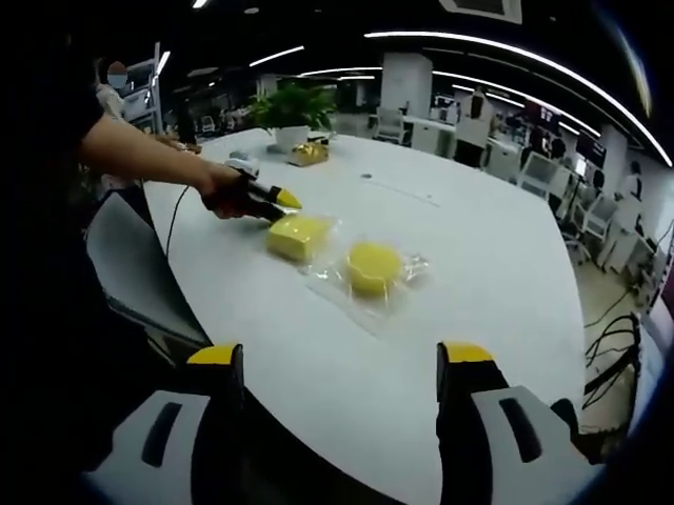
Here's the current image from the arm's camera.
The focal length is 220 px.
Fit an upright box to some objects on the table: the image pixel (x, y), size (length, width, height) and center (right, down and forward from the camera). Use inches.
- yellow sponge block: [373, 268]; [2.9, 2.5, 1.6]; [2.0, 1.1, 12.5] in
- clear plastic bag: [370, 295]; [6.1, 5.4, 1.6]; [1.6, 0.8, 12.8] in

